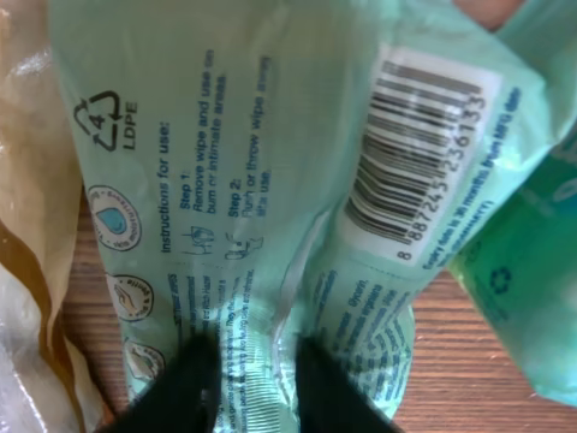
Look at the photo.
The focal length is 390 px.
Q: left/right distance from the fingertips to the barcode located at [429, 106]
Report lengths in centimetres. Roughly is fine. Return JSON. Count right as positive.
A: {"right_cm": 3}
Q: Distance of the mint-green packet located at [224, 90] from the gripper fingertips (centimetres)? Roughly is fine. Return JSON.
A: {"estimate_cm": 6}
